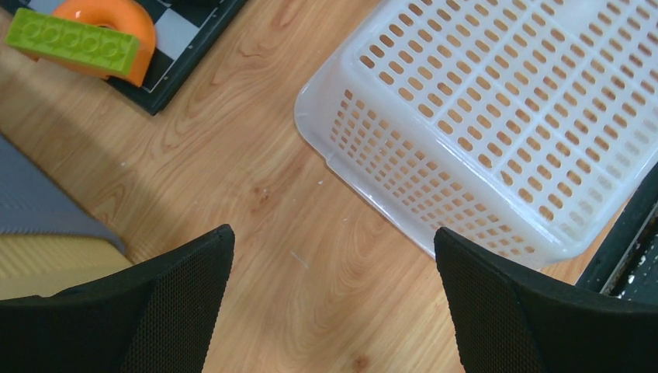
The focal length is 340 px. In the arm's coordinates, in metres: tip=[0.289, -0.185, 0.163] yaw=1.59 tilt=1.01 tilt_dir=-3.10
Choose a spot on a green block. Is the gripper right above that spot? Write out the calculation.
Green block: at (44, 35)
Where the gripper would land: (340, 234)
Gap right in the picture ~ -0.238 m
Gap up in the picture ~ 0.152 m
Picture right, in the arm's axes = (cos(yaw), sin(yaw)) = (cos(1.59), sin(1.59)) = (-0.019, 1.000)
Picture up, in the arm's axes = (-sin(yaw), cos(yaw)) = (-1.000, -0.019)
Move = gap right * picture right + gap up * picture up = -0.238 * (-0.019, 1.000) + 0.152 * (-1.000, -0.019) = (-0.147, -0.241) m
Goal = tip + move = (0.289, -0.185) + (-0.147, -0.241) = (0.142, -0.426) m
Distance to move = sqrt((-0.147)**2 + (-0.241)**2) = 0.282 m
Lined up (within 0.02 m)? 0.282 >= 0.02, so no
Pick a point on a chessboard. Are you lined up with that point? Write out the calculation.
Chessboard: at (190, 25)
Where the gripper would land: (340, 234)
Gap right in the picture ~ -0.138 m
Gap up in the picture ~ 0.184 m
Picture right, in the arm's axes = (cos(yaw), sin(yaw)) = (cos(1.59), sin(1.59)) = (-0.019, 1.000)
Picture up, in the arm's axes = (-sin(yaw), cos(yaw)) = (-1.000, -0.019)
Move = gap right * picture right + gap up * picture up = -0.138 * (-0.019, 1.000) + 0.184 * (-1.000, -0.019) = (-0.181, -0.141) m
Goal = tip + move = (0.289, -0.185) + (-0.181, -0.141) = (0.108, -0.326) m
Distance to move = sqrt((-0.181)**2 + (-0.141)**2) = 0.229 m
Lined up (within 0.02 m)? 0.229 >= 0.02, so no
